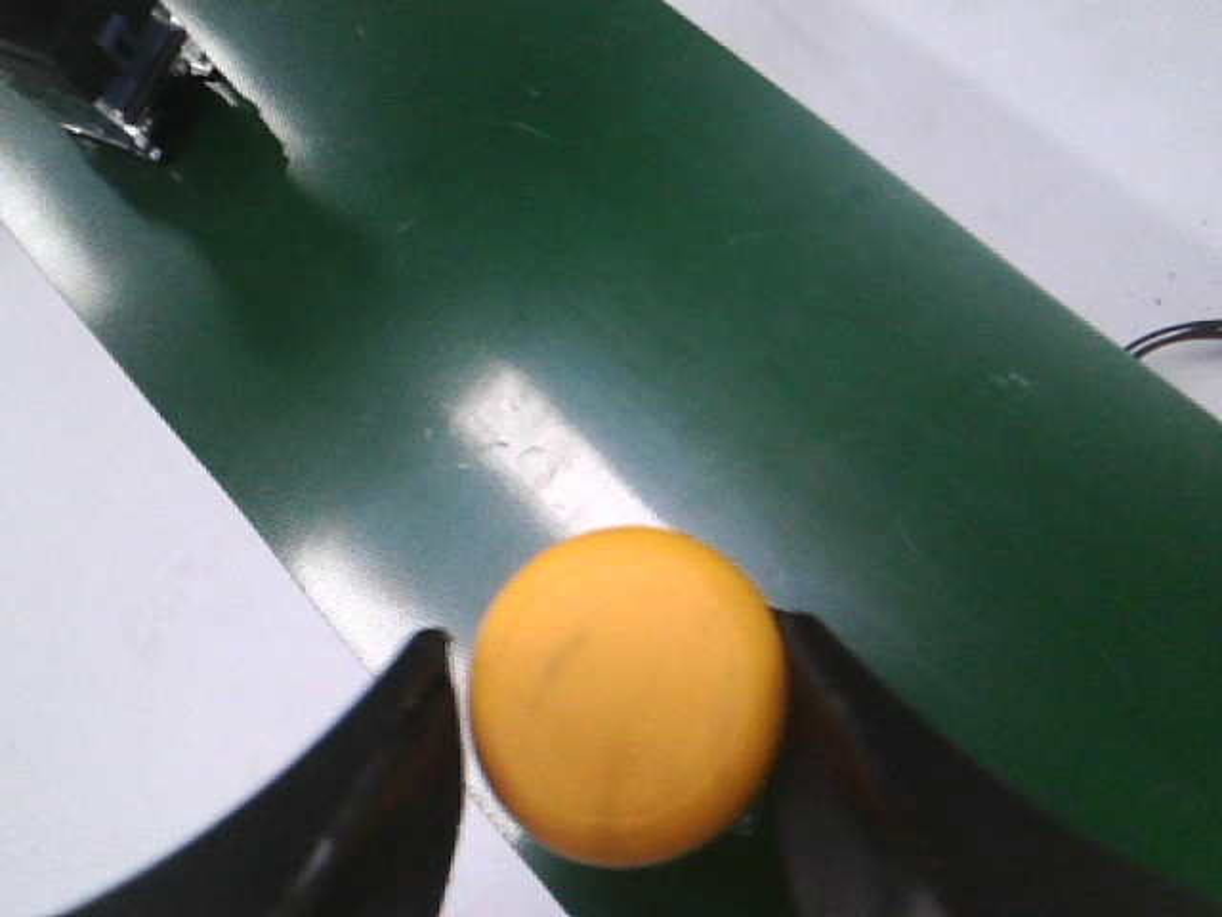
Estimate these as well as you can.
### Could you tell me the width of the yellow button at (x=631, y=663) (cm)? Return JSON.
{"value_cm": 3.4}

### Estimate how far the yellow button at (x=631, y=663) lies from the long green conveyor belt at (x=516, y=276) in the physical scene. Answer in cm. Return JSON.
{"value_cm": 12.2}

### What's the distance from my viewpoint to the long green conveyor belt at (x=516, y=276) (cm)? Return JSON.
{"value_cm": 20.5}

